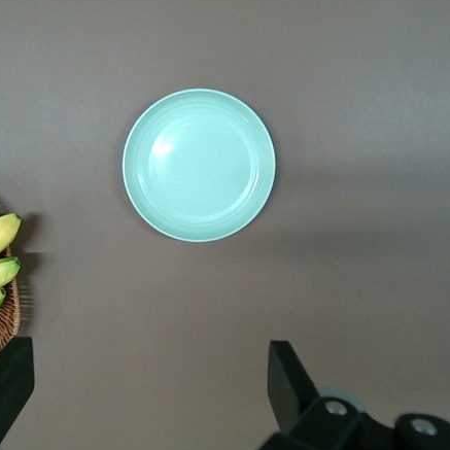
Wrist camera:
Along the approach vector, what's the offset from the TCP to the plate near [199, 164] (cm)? 38.3 cm
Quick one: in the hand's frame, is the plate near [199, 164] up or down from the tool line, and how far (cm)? 9.2 cm up
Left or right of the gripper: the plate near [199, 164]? right
